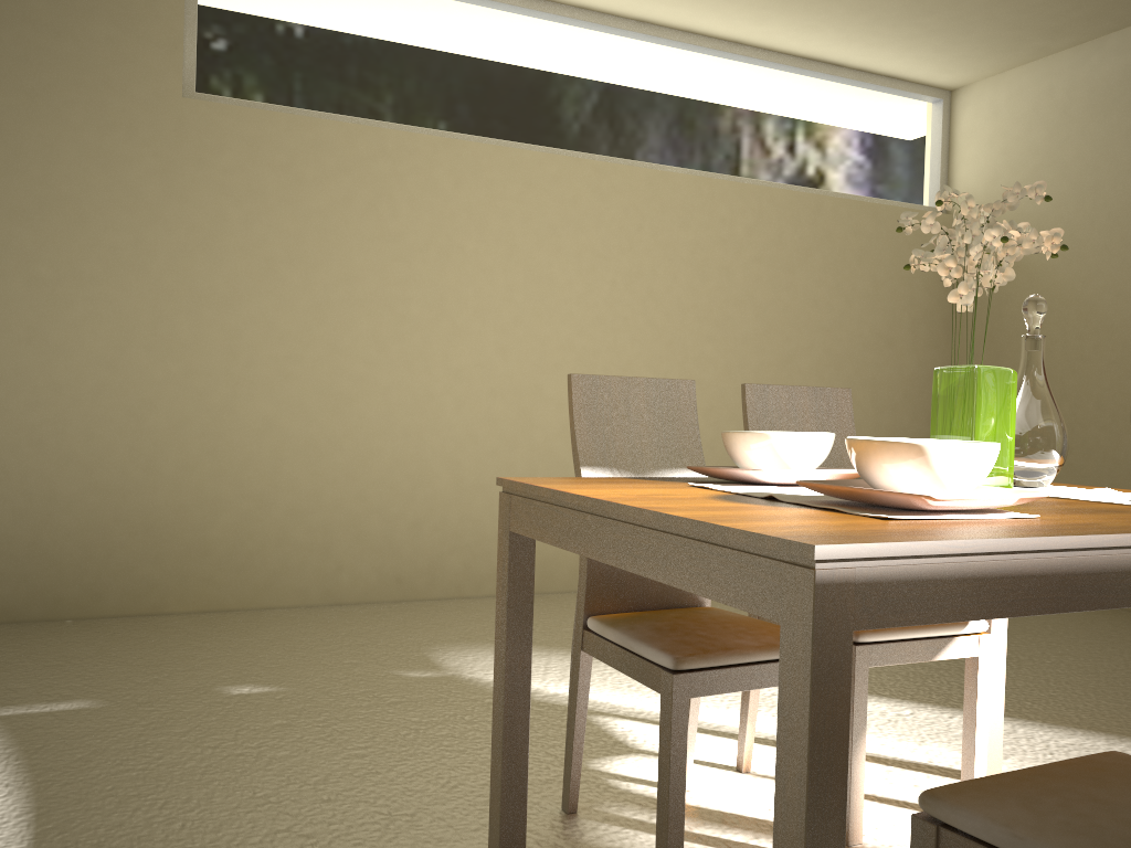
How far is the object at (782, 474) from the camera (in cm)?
204.5
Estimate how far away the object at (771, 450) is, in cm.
204.7
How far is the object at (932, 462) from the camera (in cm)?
156.4
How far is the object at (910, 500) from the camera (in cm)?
156.5
